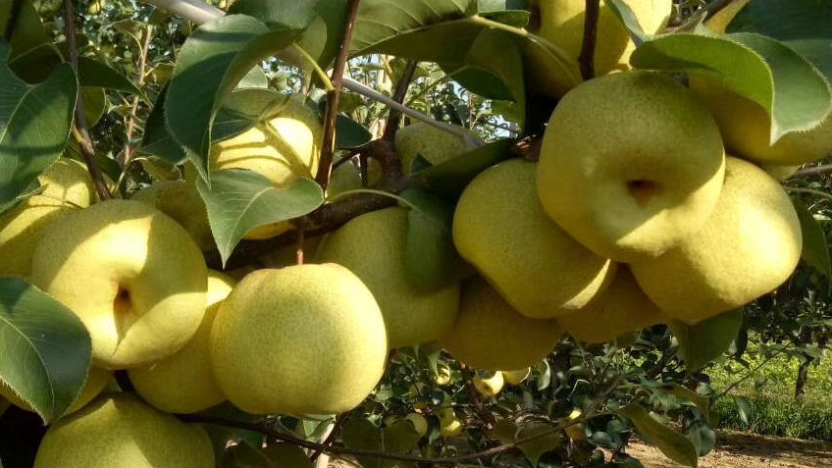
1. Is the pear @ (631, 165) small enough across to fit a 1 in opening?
No
